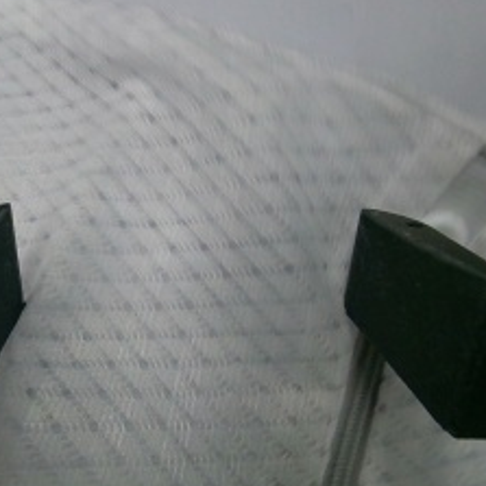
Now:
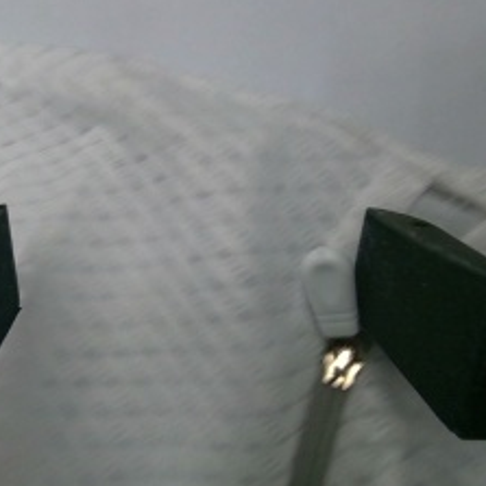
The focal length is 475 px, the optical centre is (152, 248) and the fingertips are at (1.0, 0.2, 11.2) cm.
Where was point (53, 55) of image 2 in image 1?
[88, 8]
